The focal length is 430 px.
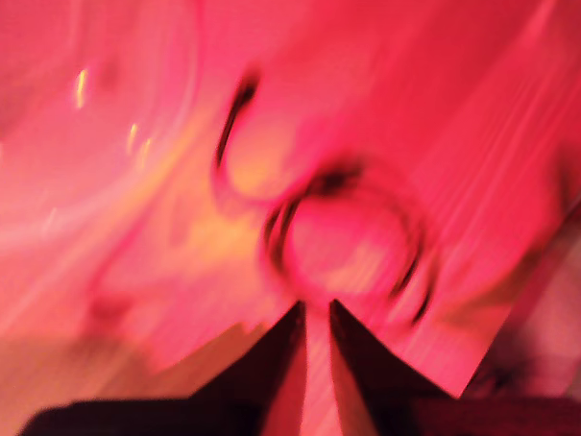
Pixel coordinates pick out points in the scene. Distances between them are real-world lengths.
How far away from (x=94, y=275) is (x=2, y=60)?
97mm

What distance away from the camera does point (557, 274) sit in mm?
243

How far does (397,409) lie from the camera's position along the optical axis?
63 mm

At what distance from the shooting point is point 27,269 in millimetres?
188

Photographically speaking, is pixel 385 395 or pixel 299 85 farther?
pixel 299 85

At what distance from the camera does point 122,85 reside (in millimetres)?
194

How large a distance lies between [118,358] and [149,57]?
13.4 centimetres

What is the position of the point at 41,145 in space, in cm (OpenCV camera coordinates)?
(-10.2, -3.0, 18.3)

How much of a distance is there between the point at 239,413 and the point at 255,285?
0.145 meters

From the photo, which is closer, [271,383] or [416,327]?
[271,383]

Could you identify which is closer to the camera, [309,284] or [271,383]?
[271,383]

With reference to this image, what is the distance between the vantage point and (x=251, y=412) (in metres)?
0.068

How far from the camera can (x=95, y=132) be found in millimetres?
189

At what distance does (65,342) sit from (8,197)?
0.210ft

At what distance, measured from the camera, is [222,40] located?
0.218m

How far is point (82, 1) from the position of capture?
0.196 m

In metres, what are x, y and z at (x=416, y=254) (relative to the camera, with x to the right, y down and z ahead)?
(0.066, 0.019, 0.225)

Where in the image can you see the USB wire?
[344, 232]
